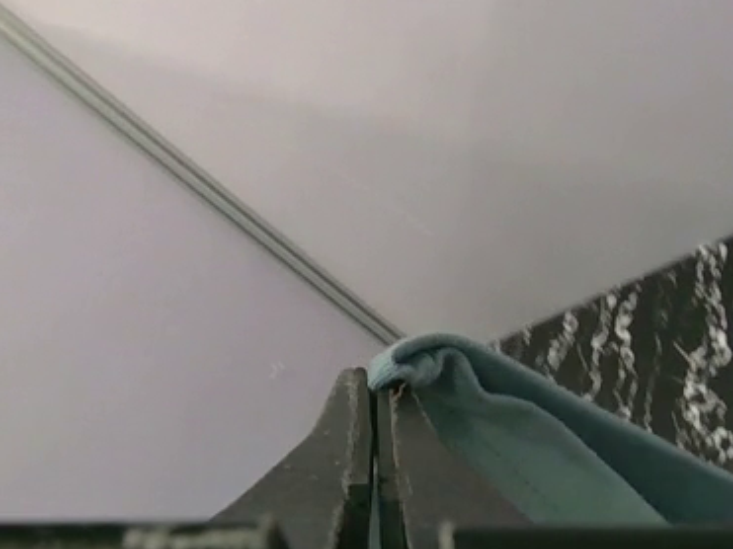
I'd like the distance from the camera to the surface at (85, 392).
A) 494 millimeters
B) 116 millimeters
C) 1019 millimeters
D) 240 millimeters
C)
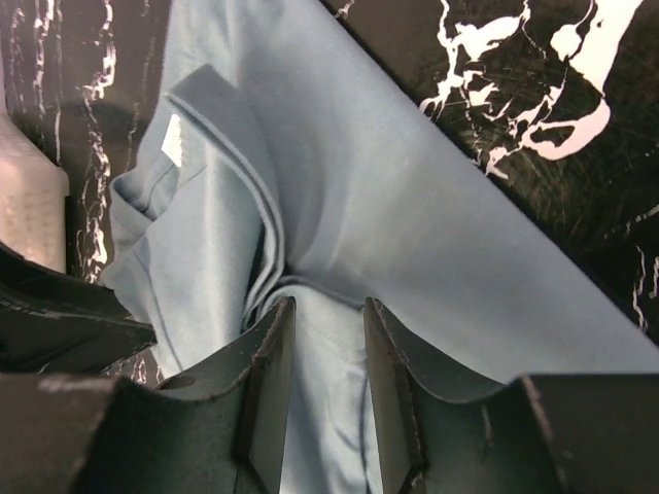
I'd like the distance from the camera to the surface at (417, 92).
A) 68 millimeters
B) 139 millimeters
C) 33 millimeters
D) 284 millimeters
B)
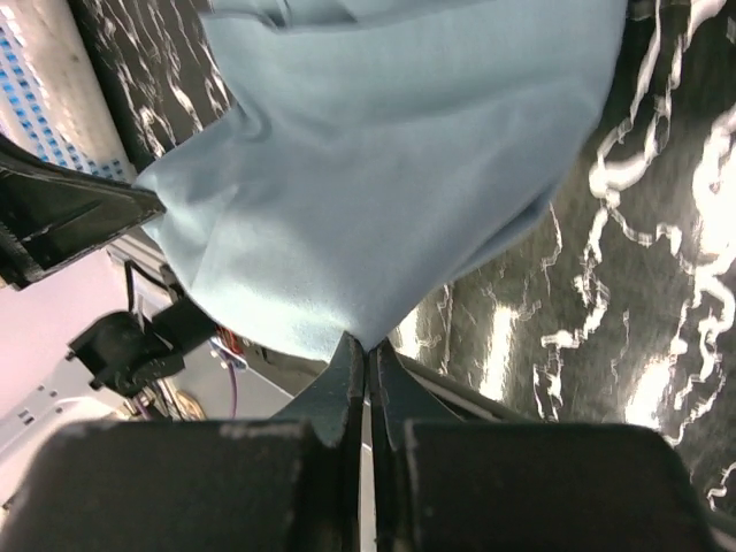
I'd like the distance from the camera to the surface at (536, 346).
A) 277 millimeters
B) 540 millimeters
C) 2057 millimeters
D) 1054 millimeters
A)
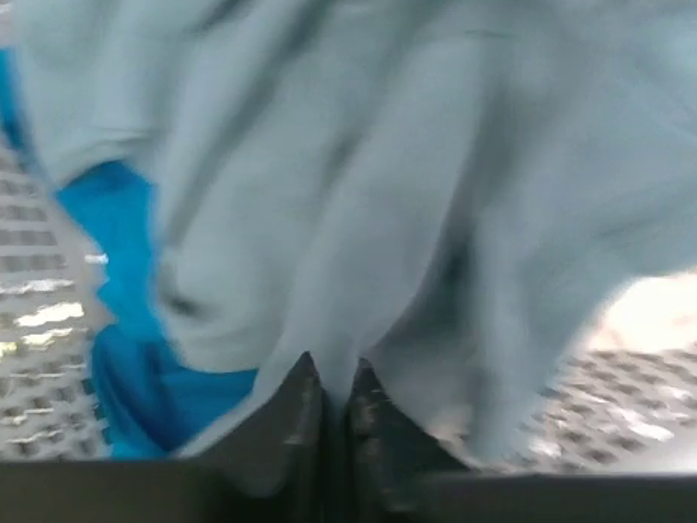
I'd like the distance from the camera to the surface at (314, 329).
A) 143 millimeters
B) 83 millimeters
A)
